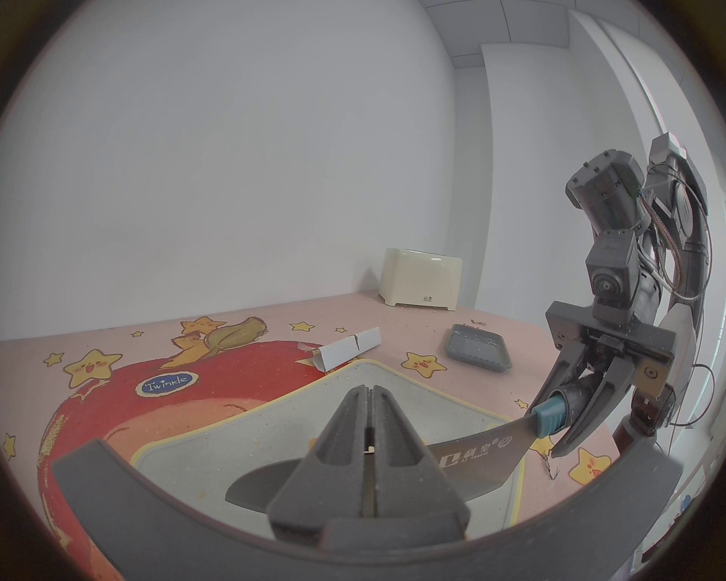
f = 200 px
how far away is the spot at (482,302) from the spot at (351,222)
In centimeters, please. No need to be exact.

100 cm.

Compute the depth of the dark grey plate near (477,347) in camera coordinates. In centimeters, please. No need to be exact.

31 cm.

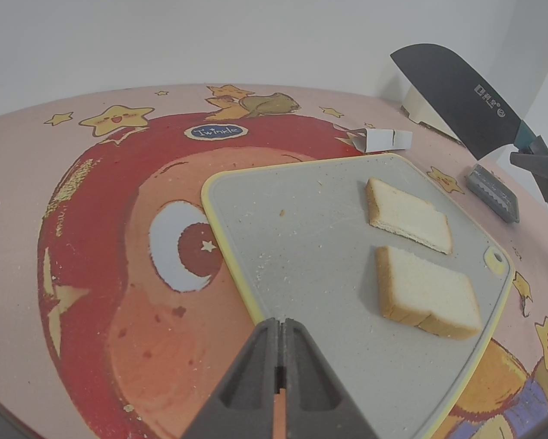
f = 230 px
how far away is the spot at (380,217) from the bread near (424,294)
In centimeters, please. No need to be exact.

6 cm.

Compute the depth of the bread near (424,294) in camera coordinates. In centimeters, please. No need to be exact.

11 cm.

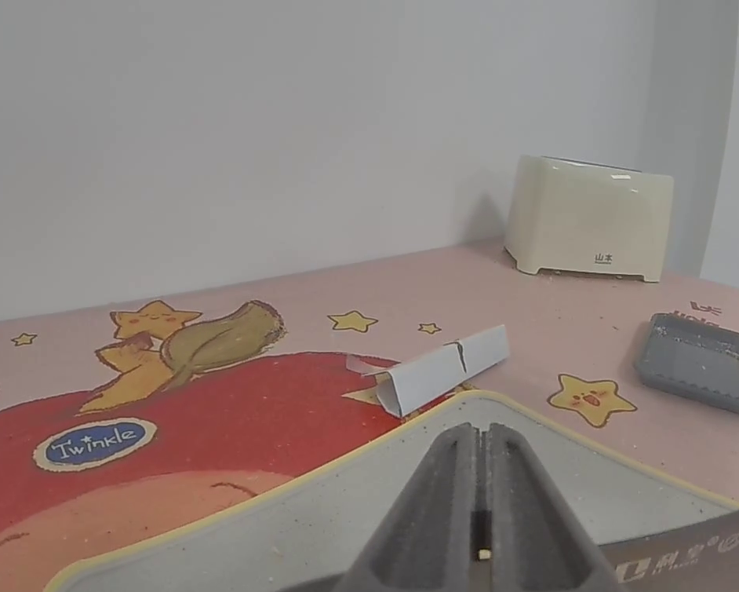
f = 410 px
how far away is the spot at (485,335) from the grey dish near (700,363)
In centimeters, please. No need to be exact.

19 cm.

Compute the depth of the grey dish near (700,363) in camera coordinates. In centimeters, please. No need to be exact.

27 cm.

